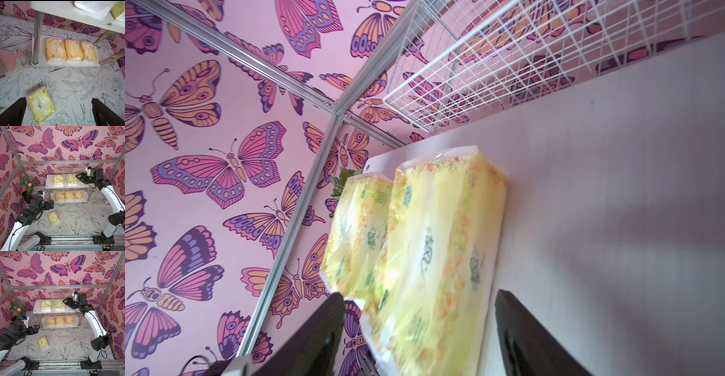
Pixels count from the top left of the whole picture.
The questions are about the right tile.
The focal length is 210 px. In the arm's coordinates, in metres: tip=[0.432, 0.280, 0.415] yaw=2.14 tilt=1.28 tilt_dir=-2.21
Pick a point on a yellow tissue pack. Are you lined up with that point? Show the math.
Yellow tissue pack: at (437, 253)
Going straight down, the gripper lands at: (447, 309)
Gap right in the picture ≈ -0.002 m
Gap up in the picture ≈ 0.026 m
Picture right, in the arm's axes = (cos(yaw), sin(yaw)) = (cos(2.14), sin(2.14)) = (-0.539, 0.842)
Picture up, in the arm's axes = (-sin(yaw), cos(yaw)) = (-0.842, -0.539)
Move = gap right · picture right + gap up · picture up = -0.002 · (-0.539, 0.842) + 0.026 · (-0.842, -0.539) = (-0.021, -0.016) m
Goal = tip + move = (0.432, 0.280) + (-0.021, -0.016) = (0.411, 0.264) m
Length of the move = √((-0.021)² + (-0.016)²) = 0.026 m
Lined up (within 0.02 m)? 0.026 ≥ 0.02, so no
